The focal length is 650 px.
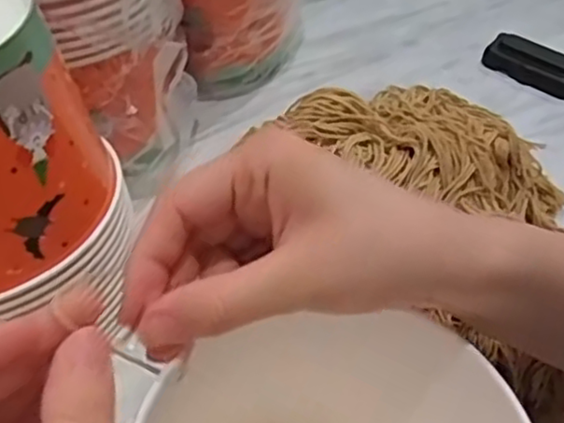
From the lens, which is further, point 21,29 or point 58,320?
point 21,29

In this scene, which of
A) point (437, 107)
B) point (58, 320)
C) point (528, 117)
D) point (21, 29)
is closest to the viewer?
point (58, 320)

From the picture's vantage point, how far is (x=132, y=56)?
0.457 metres

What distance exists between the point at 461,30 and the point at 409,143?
1.170 feet

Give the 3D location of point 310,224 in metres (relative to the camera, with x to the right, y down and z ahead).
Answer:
(0.011, 0.004, 0.242)

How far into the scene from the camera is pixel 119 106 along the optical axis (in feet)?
1.594

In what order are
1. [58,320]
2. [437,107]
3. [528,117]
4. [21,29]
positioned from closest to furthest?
[58,320]
[21,29]
[437,107]
[528,117]

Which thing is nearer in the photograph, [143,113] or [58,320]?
[58,320]

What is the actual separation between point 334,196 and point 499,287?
8.1 centimetres

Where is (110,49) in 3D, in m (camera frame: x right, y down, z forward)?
(-0.112, -0.109, 0.446)

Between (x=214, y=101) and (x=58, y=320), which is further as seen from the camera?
(x=214, y=101)

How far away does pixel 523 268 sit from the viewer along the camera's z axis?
26.5 centimetres

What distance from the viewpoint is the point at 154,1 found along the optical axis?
18.30 inches

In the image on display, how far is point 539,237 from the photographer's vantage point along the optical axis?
28.9cm

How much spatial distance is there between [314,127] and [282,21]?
0.796 ft

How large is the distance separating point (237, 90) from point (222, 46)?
0.190 feet

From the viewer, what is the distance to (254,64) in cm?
62.8

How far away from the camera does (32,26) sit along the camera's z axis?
14.01 inches

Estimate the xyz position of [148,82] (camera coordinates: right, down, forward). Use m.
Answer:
(-0.095, -0.094, 0.482)

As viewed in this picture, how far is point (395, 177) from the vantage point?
1.293ft

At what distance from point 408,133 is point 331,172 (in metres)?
0.160

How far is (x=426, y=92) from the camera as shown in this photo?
0.455 m

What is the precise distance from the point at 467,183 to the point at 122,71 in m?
0.245
